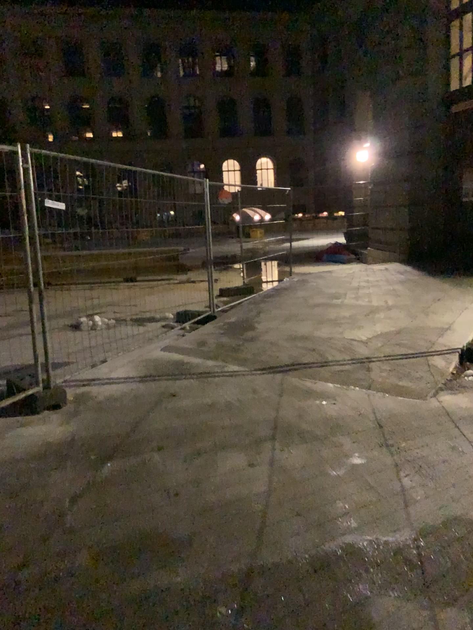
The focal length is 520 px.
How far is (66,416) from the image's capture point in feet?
12.6

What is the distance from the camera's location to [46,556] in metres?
2.24

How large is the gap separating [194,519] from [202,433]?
1036mm

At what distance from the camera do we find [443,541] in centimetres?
228

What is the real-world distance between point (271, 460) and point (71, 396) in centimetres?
194

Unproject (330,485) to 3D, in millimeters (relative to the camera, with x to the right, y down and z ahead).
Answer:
(500, 935, 2770)

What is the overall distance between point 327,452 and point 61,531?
1.55 m

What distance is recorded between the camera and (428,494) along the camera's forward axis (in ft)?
8.73

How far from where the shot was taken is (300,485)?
2.78 meters

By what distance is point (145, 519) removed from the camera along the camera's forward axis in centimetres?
250

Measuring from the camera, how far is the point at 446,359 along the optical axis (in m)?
4.88

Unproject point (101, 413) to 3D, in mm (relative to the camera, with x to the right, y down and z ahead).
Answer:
(-997, 783, 3891)

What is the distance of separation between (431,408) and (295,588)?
216cm

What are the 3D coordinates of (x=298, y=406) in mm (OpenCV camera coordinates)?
(475, 743, 3973)

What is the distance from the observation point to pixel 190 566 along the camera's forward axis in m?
2.16

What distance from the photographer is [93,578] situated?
82.6 inches

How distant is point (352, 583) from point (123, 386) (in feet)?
9.39
